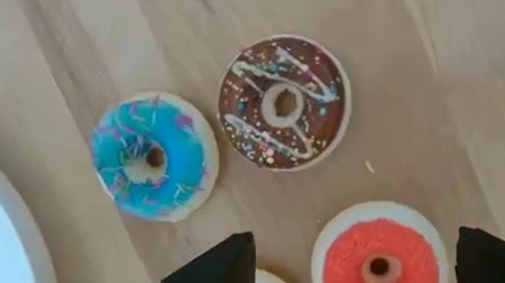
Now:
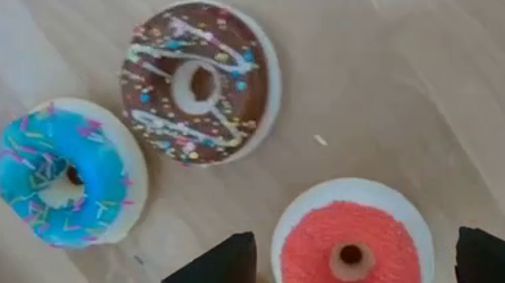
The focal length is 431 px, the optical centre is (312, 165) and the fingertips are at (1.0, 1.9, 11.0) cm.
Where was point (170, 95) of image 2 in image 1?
[259, 107]
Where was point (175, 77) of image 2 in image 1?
[266, 93]
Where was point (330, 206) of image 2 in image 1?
[374, 221]
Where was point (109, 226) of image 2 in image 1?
[180, 206]
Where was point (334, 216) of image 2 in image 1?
[377, 230]
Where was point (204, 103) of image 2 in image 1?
[284, 119]
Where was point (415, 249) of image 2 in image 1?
[437, 268]
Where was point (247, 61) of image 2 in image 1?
[331, 93]
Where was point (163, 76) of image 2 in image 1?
[258, 91]
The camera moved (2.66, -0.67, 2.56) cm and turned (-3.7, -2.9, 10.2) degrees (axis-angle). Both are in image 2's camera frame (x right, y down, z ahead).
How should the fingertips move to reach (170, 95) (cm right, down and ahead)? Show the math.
In image 1: (259, 107)
Lens distortion: small
Corrected for the turn = (259, 107) rotated by (3.7, 2.9, -10.2) degrees = (269, 87)
Parallax in x = 269 − 170 = 99 px
Pixels from centre = 269 − 312 = -43 px
Depth = (focal length × move right − pixels from centre × move ahead) ÷ parallax = (431 × 2.66 − (-43) × 2.56) ÷ 99 = (1146.46 − (-110.08)) ÷ 99 = 1256.54 ÷ 99 = 12.7 cm
Right of the camera = (x − centre x) × depth ÷ focal length = (170 − 312) × 12.7 ÷ 431 = -4.2 cm
Down from the camera = (y − centre y) × depth ÷ focal length = (95 − 165) × 12.7 ÷ 431 = -2.1 cm
Offset = (right, down, depth) − fingertips = (-4.2, -2.1, 12.7) − (1.0, 1.9, 11.0) = (-5.2, -4.0, 1.7) cm
Between the fingers? no
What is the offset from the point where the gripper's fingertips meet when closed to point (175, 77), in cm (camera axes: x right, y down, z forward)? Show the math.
In image 1: (266, 93)
Lens distortion: small
Corrected for the turn = (266, 93) rotated by (3.7, 2.9, -10.2) degrees = (273, 72)
Parallax in x = 273 − 175 = 98 px
Pixels from centre = 273 − 312 = -39 px
Depth = (focal length × move right − pixels from centre × move ahead) ÷ parallax = (431 × 2.66 − (-39) × 2.56) ÷ 98 = (1146.46 − (-99.84)) ÷ 98 = 1246.3 ÷ 98 = 12.7 cm
Right of the camera = (x − centre x) × depth ÷ focal length = (175 − 312) × 12.7 ÷ 431 = -4.0 cm
Down from the camera = (y − centre y) × depth ÷ focal length = (77 − 165) × 12.7 ÷ 431 = -2.6 cm
Offset = (right, down, depth) − fingertips = (-4.0, -2.6, 12.7) − (1.0, 1.9, 11.0) = (-5.0, -4.5, 1.7) cm
Between the fingers? no
